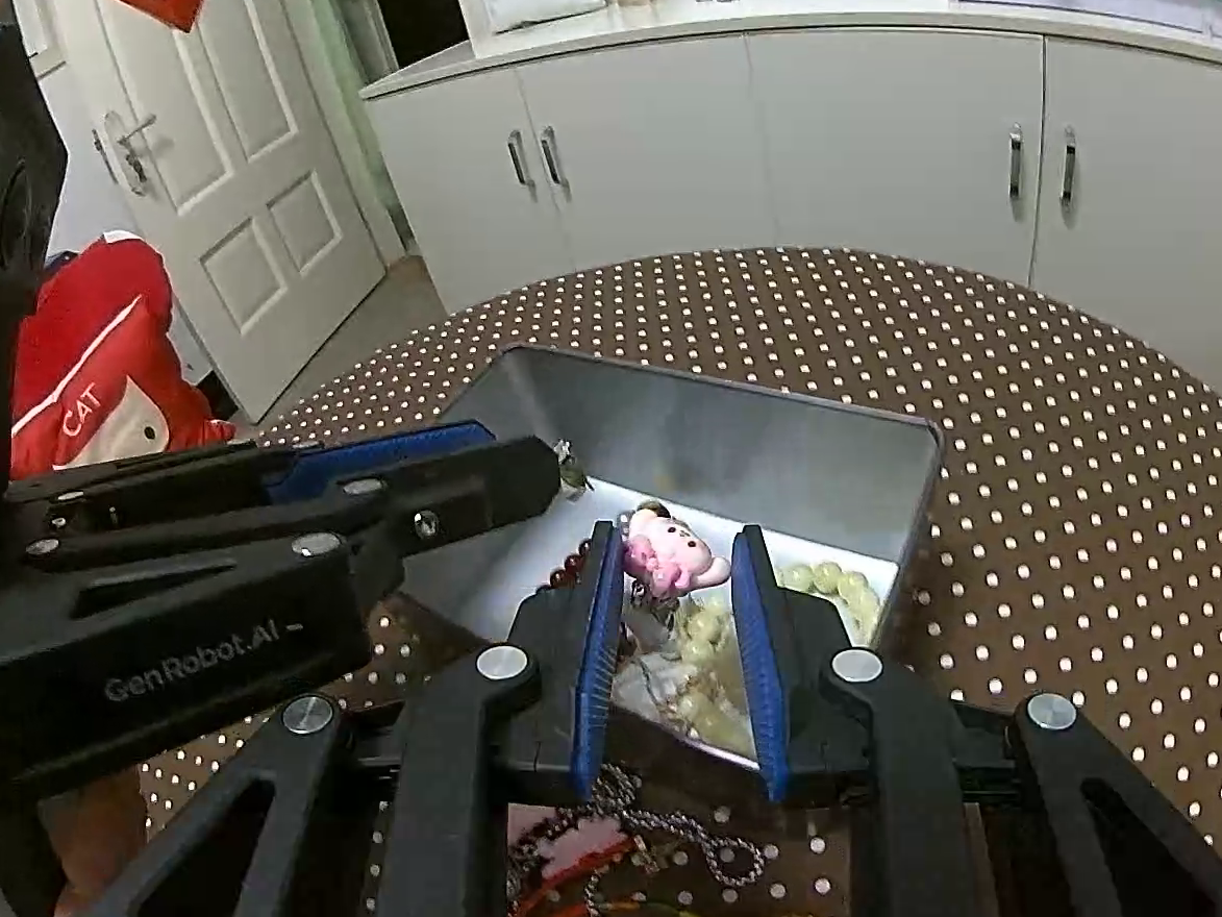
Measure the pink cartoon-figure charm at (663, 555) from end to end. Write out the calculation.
Actual size ≈ 1.9 cm
Edge pixels: (627, 526), (703, 588)
Apparent size = √((703 − 627)² + (588 − 526)²) = 98 px
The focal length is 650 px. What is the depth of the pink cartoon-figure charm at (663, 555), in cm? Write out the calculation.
Distance = focal length × actual size / apparent size = 650 × 1.9 / 98 = 12.6 cm
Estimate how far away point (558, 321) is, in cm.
34.0
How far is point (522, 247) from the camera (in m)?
1.11
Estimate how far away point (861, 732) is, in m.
0.07
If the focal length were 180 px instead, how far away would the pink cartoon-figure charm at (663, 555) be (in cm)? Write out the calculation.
Distance = focal length × actual size / apparent size = 180 × 1.9 / 98 = 3.5 cm
